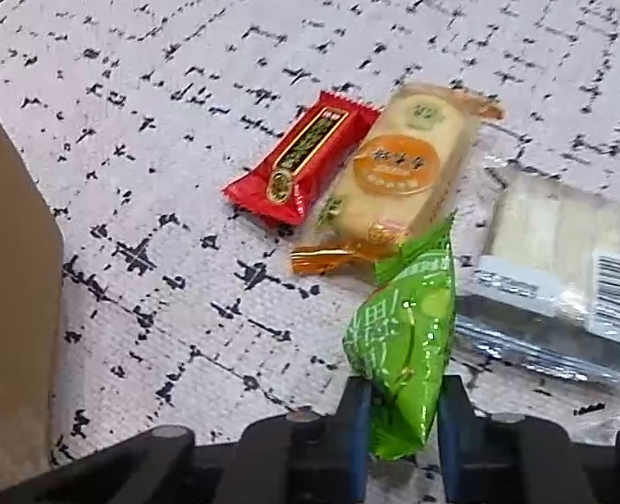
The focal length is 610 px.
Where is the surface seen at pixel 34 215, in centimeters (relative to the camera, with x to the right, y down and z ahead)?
(-8.5, -1.1, 17.3)

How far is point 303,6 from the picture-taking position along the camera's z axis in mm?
315

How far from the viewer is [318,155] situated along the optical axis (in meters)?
0.233

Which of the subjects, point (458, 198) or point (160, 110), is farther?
point (160, 110)

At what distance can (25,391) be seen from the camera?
154mm

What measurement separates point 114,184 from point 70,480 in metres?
0.179

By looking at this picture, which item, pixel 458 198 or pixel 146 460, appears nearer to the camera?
pixel 146 460

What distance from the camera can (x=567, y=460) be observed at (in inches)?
3.24

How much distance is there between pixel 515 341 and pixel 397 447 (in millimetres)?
72

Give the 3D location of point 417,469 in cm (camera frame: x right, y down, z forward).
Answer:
(3.1, 6.6, 17.4)

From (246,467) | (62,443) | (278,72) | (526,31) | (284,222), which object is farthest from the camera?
(526,31)

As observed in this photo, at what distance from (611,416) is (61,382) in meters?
0.185

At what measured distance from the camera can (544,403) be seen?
7.26 inches

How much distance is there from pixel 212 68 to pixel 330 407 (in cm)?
17.7

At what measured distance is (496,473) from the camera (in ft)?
0.304

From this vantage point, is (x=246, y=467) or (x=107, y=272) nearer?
(x=246, y=467)

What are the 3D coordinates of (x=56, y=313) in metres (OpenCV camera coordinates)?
(-0.082, 0.019, 0.184)

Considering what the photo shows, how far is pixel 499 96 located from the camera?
281 mm

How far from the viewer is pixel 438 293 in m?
0.137

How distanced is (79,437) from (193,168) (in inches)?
4.65

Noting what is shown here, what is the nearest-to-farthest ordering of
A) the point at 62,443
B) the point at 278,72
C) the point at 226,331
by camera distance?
the point at 62,443
the point at 226,331
the point at 278,72

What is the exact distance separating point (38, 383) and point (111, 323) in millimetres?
47

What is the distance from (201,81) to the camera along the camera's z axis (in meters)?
0.280
